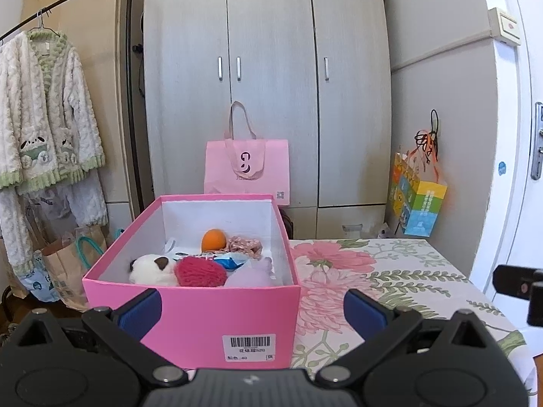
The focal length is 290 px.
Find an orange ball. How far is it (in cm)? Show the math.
Position in the image: (213, 241)
Opposite edges: (201, 241), (226, 238)
Size in pixels = sqrt((226 - 201)^2 + (241 - 238)^2) = 25 px
Real size ≈ 4.3 cm
Depth = focal length * real size / size in pixels = 290 * 4.3 / 25 = 49.9 cm
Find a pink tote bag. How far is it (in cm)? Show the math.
Position in the image: (253, 165)
Opposite edges: (207, 145), (288, 158)
Size in pixels = sqrt((288 - 207)^2 + (158 - 145)^2) = 82 px
Real size ≈ 31.1 cm
Depth = focal length * real size / size in pixels = 290 * 31.1 / 82 = 110.0 cm
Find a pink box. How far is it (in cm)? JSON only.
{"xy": [196, 327], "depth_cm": 24.3}
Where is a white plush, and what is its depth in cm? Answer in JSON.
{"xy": [150, 269], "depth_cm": 33.5}
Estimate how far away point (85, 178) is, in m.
1.141
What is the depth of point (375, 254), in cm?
50.2
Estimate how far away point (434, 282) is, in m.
0.394
